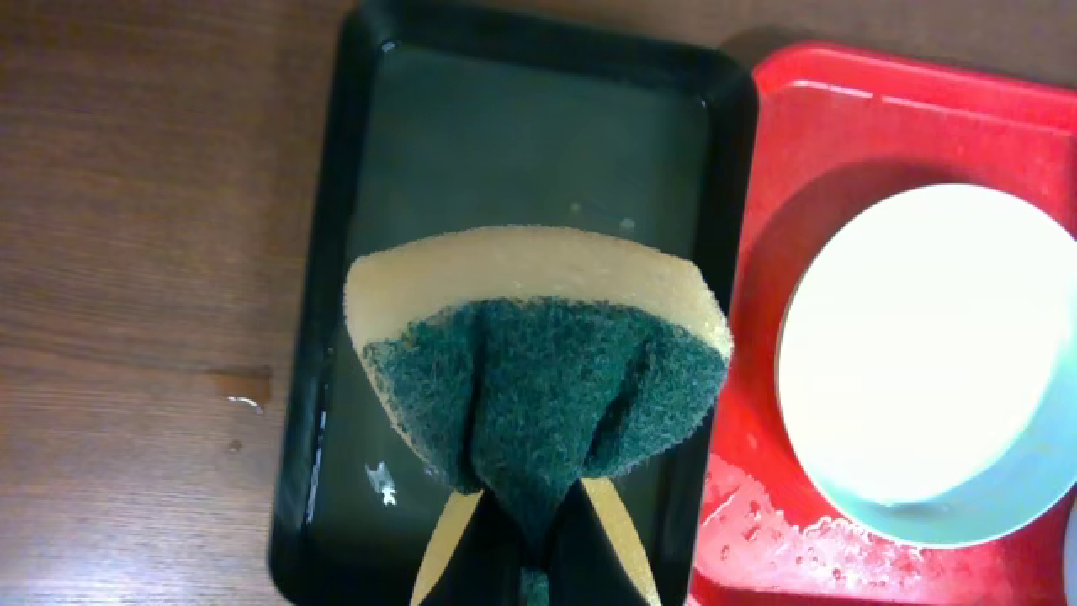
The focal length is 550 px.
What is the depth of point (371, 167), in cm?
26.7
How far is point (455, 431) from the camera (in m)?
0.076
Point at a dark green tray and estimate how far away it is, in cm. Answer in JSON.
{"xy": [514, 118], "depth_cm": 27.4}
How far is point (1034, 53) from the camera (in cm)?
30.7
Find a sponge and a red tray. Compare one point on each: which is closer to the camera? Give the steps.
Sponge: at (541, 334), depth: about 7.0 cm
Red tray: at (880, 125), depth: about 29.6 cm
Depths: 7.0 < 29.6
Closer: sponge
